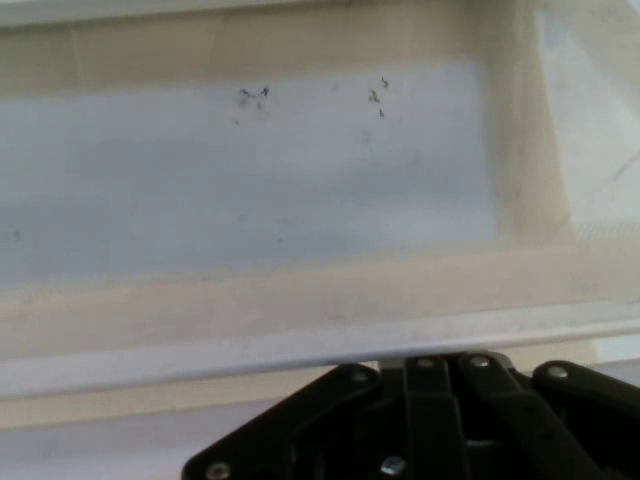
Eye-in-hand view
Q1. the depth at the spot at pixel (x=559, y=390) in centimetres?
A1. 12.8 cm

